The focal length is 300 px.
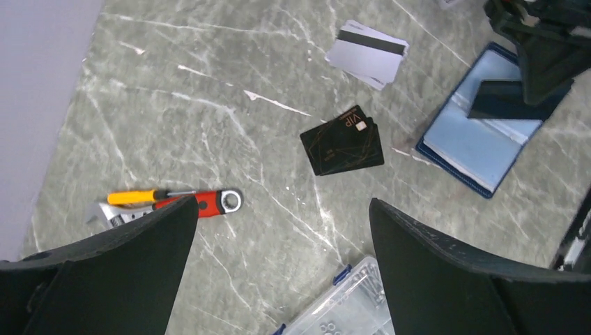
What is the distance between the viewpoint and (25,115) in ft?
1.404

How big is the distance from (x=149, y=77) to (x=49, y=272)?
0.452 m

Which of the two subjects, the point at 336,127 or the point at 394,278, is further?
the point at 336,127

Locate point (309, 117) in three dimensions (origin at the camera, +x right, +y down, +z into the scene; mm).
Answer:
(20, -69, 402)

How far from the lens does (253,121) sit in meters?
0.418

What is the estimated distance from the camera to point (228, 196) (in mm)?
420

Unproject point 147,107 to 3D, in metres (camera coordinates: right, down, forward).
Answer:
(-0.222, -0.092, 0.450)

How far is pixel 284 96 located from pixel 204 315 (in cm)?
33.3

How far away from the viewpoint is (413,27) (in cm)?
37.5

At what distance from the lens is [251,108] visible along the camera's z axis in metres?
0.418

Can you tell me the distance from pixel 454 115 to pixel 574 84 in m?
0.135

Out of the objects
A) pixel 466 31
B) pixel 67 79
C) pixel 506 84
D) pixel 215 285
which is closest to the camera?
pixel 506 84

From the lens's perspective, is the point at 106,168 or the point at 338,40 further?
the point at 106,168

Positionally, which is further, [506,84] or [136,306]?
[506,84]

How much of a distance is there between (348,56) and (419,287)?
35.0 cm

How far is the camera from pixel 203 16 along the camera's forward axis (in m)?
0.431

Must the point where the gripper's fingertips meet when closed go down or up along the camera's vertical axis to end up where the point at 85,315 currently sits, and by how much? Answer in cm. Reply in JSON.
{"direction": "down", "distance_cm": 1.8}

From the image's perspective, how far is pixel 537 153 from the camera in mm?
349

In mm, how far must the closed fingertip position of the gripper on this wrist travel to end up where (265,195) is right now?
269

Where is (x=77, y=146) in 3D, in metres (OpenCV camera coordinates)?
(-0.347, -0.037, 0.476)

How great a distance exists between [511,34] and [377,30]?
0.536 ft

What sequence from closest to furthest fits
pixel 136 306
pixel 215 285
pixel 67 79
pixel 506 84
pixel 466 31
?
pixel 136 306
pixel 506 84
pixel 466 31
pixel 215 285
pixel 67 79

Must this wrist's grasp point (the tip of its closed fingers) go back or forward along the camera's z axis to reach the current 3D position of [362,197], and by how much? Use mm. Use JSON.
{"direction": "forward", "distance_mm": 240}

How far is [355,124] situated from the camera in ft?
1.263

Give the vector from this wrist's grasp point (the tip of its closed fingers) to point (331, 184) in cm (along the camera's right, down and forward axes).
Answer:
(5.4, 0.3, 24.8)

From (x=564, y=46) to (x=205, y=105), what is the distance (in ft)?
1.326

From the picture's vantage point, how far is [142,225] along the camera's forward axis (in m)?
0.102
